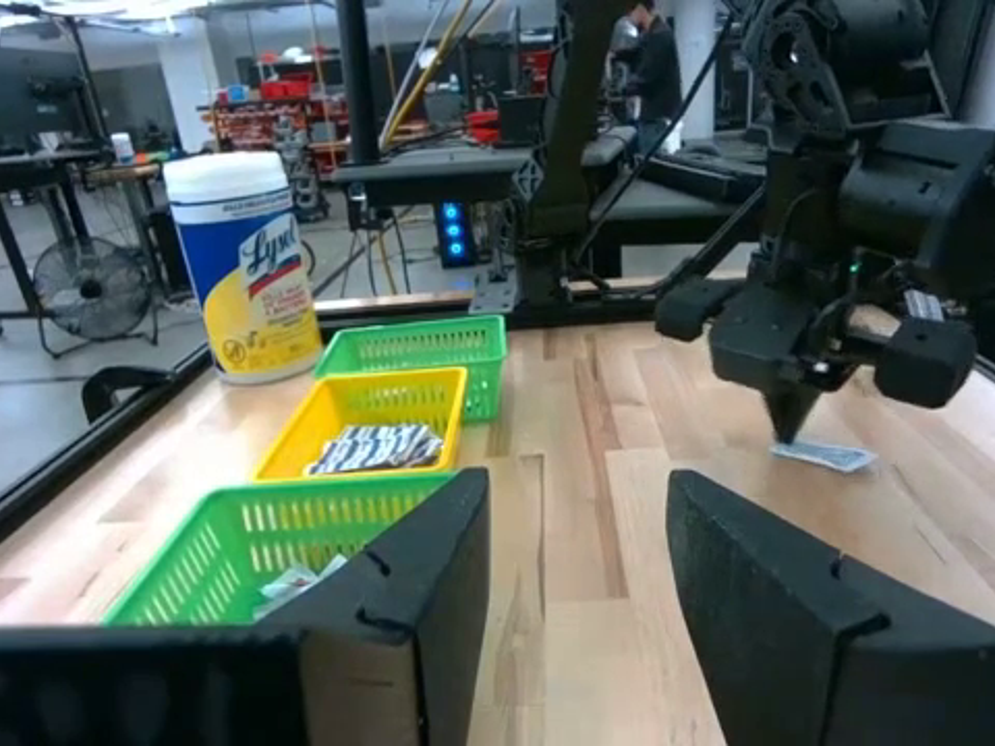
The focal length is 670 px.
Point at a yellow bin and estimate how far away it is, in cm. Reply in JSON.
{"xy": [411, 396], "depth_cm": 56.7}
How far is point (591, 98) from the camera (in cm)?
62.4
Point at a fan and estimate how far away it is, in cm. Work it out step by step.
Location: (92, 276)
Edges: (39, 296), (150, 282)
Apparent span = sqrt((150 - 39)^2 + (296 - 282)^2) = 112 px
Physical span ≈ 57.7 cm
Depth = focal length * physical span / apparent span = 670 * 57.7 / 112 = 345.2 cm
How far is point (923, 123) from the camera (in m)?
0.318
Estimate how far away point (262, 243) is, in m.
0.674
